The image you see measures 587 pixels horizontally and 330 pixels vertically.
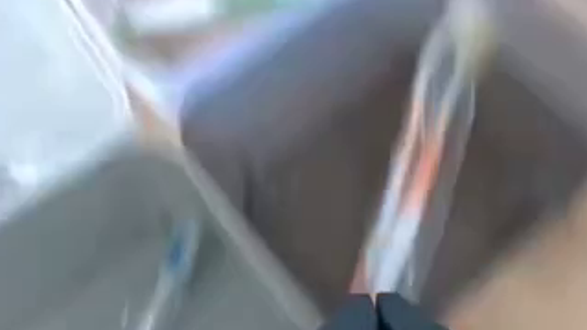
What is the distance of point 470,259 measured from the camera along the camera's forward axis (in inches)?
11.83

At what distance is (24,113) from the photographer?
357 millimetres

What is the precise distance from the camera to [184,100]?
0.868 feet

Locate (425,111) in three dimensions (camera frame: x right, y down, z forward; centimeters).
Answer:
(7.4, -2.9, 33.4)

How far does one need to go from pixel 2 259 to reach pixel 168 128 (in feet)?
0.292

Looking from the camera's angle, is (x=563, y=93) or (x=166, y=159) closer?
(x=166, y=159)

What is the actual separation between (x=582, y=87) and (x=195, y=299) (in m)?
0.229

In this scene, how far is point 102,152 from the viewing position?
0.254 m

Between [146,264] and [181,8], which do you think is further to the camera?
[181,8]

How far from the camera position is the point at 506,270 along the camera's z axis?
297 millimetres

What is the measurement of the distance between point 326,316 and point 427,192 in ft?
0.276

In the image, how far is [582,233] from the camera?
302 mm

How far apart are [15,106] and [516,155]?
286 millimetres

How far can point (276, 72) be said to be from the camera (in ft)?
0.948

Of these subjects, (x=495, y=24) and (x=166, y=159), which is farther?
(x=495, y=24)

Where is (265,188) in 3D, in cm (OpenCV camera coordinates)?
(-1.4, 1.4, 32.8)

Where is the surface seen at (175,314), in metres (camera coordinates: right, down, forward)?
(-0.058, 0.074, 0.294)

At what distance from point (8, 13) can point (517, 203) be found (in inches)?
11.21

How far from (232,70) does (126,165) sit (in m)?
0.061

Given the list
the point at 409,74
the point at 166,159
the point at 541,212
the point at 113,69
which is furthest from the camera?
the point at 409,74

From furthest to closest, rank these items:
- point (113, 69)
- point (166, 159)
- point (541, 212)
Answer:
1. point (541, 212)
2. point (113, 69)
3. point (166, 159)

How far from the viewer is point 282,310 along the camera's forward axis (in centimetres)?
29.1

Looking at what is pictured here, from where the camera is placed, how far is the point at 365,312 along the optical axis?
9.4 cm
